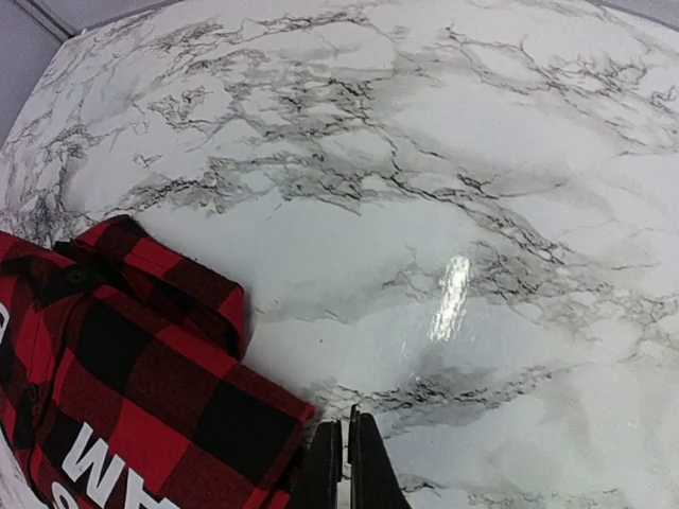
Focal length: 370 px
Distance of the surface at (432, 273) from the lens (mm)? 173mm
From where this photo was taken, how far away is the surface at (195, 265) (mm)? 191mm
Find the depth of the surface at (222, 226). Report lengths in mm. 217mm
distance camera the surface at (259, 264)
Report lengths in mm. 202mm
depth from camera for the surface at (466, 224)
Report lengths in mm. 175mm
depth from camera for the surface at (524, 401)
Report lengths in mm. 142mm
